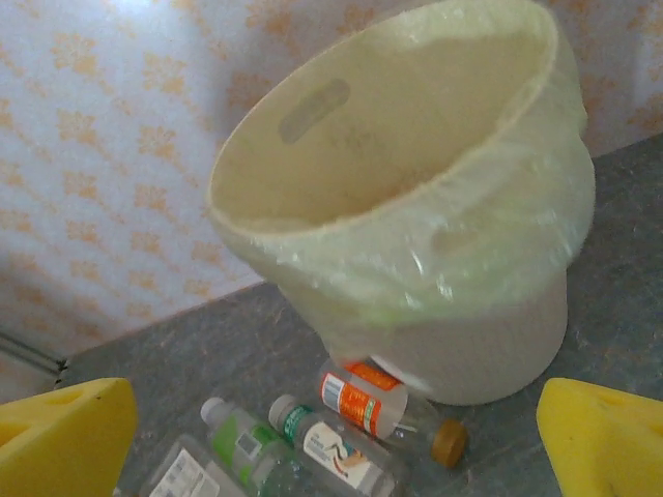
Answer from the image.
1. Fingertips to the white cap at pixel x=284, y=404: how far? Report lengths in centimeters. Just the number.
39.8
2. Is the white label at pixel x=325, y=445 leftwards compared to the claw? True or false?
True.
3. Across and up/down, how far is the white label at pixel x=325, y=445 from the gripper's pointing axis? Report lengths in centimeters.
left: 1.0, then down: 27.3
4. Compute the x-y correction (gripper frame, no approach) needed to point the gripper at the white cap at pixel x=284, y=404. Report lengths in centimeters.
left: 5.9, then down: 29.1
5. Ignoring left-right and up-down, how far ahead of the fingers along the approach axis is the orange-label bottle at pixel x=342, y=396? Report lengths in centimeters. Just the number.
24.0
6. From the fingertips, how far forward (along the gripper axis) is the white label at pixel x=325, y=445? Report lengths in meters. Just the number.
0.198
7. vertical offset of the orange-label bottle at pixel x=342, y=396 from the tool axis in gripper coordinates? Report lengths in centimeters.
down: 25.2
